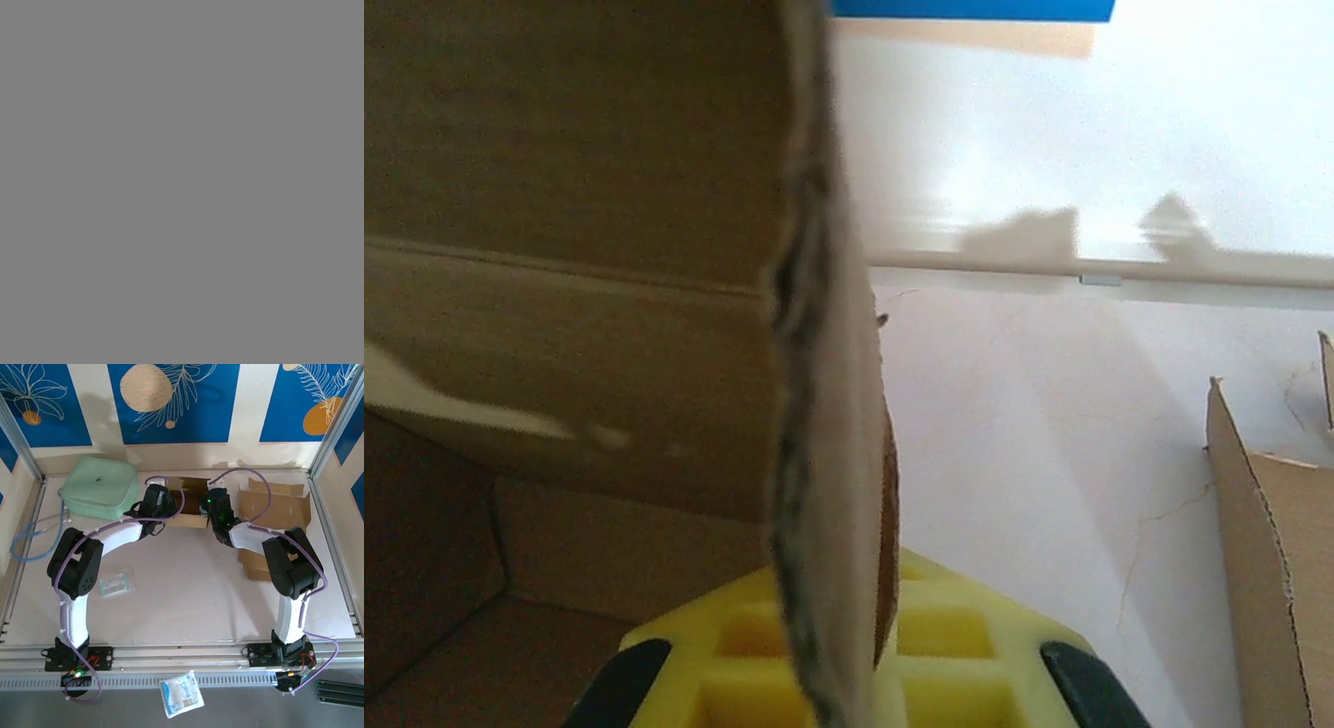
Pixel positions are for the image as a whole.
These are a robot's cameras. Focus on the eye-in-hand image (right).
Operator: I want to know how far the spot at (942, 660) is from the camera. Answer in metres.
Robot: 0.061 m
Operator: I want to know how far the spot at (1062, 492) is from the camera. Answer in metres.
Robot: 0.254 m
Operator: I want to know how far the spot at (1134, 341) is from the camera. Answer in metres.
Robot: 0.312 m
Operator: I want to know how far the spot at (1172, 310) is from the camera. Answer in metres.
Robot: 0.328 m
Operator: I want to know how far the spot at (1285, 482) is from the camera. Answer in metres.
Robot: 0.249 m
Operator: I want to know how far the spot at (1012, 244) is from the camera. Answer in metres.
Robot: 0.368 m
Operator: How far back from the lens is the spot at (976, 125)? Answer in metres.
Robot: 0.315 m
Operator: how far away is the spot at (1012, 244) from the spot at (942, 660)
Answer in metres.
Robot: 0.337 m
